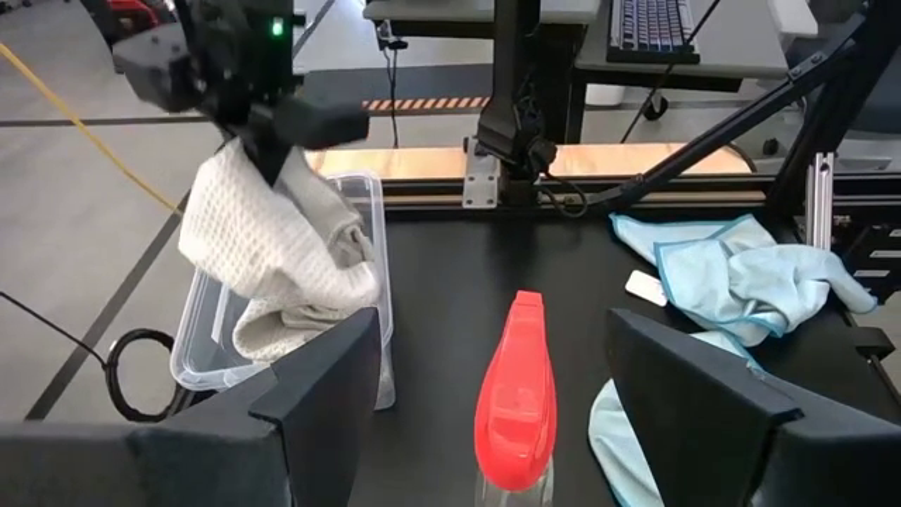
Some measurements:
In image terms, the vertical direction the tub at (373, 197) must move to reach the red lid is down.
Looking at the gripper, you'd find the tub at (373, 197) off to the left in this shot.
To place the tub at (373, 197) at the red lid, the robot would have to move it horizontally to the right in the image.
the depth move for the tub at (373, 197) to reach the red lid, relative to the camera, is closer
